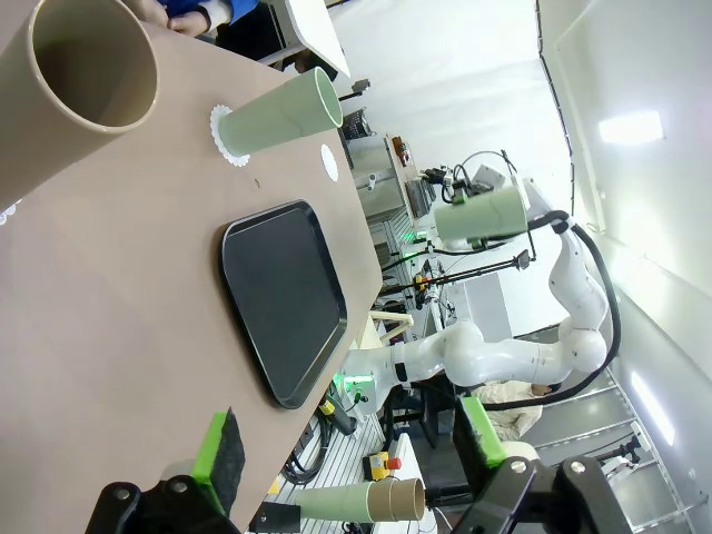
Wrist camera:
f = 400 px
Operator: Work out how far the point at (375, 259) is from the camera's viewpoint. Give it in cm. Return JSON.
Robot: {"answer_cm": 115.4}
Operator: In this picture, how far from the camera is the point at (243, 333)? Give it in cm. Return JSON.
Robot: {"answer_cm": 47.7}
Operator: What's the distance to the point at (615, 66) from the camera position? Give it in cm. Return JSON.
Robot: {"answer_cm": 229.8}
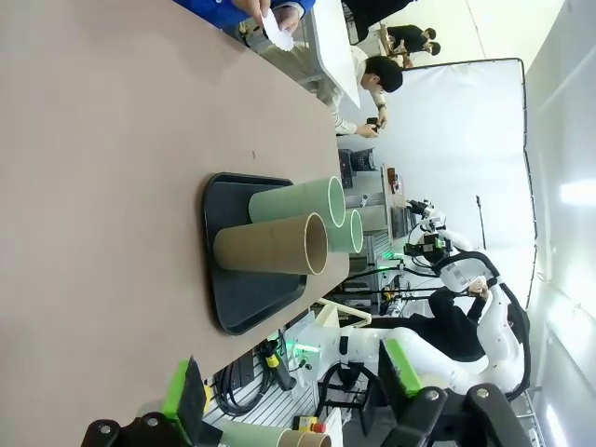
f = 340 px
Operator: Work out how far the point at (444, 397) is from the camera's viewpoint. Give it in cm. Return JSON.
Robot: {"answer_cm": 8.0}
Operator: In this picture, how far from the camera is the point at (36, 94)? Give it in cm. Return JSON.
Robot: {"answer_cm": 24.1}
Operator: What's the distance to the point at (383, 304) from the camera position? Give it in cm. Return JSON.
Robot: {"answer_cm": 261.5}
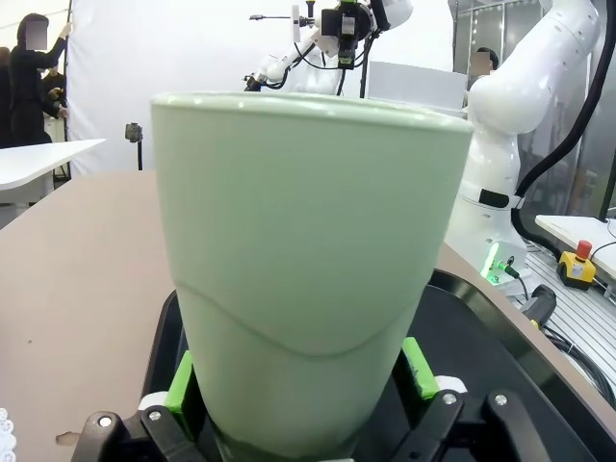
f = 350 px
Operator: Work out how far the point at (544, 276) is from the camera's viewpoint. Give it in cm. Return JSON.
Robot: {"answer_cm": 65.0}
Operator: In this picture, how far from the camera is the point at (463, 53)? Give it in cm. Return JSON.
Robot: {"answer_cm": 343.6}
Operator: What's the distance to the point at (544, 271) from the camera position? Give it in cm. Return JSON.
Robot: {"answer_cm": 67.3}
